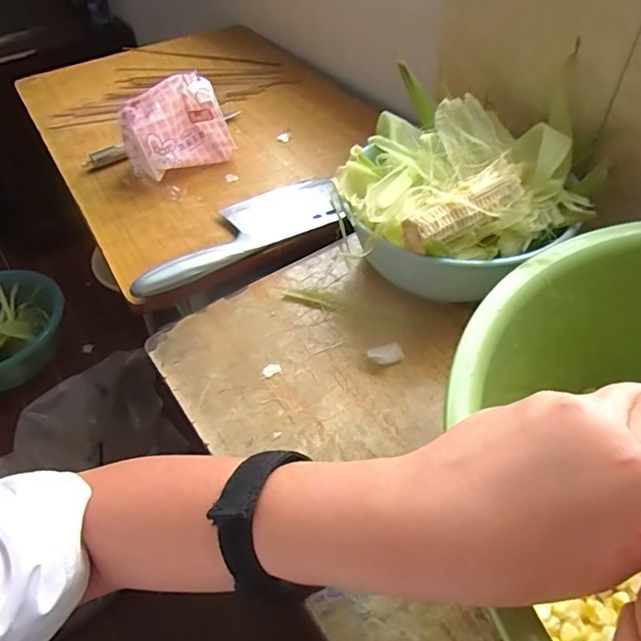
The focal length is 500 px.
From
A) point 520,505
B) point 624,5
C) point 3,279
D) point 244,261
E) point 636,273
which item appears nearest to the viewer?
point 520,505

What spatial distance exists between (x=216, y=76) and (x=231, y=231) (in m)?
0.31

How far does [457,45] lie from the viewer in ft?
1.62

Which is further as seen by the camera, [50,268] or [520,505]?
[50,268]

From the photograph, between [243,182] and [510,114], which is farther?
[243,182]

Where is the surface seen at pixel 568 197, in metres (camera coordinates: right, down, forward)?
(0.187, -0.093, 0.380)

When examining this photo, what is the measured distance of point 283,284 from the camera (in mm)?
463

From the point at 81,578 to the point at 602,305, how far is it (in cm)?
32.9

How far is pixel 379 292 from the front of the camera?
45.5 centimetres

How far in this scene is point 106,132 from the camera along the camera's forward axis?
22.77 inches

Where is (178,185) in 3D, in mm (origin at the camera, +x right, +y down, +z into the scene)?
(-148, -140, 526)

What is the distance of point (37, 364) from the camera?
3.523 feet

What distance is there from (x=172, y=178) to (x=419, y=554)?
457mm

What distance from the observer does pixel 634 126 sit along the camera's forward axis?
38.2 centimetres

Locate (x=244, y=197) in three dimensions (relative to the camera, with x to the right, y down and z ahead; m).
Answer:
(-0.079, -0.128, 0.523)

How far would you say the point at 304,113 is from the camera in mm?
621

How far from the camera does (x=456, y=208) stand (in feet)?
1.18

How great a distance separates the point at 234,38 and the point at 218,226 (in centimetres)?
37.2

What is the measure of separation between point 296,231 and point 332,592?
0.31 metres

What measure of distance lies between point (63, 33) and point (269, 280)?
765 mm

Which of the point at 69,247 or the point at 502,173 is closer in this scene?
the point at 502,173

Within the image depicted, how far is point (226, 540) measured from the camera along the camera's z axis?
0.688 feet

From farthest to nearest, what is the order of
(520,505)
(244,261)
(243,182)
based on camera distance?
(243,182)
(244,261)
(520,505)
